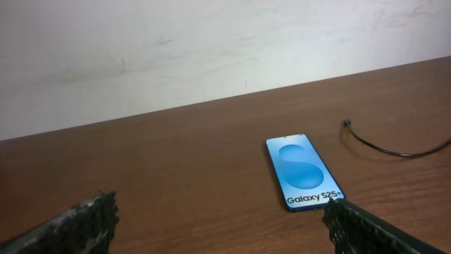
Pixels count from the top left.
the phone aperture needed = 75 millimetres
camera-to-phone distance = 310 millimetres
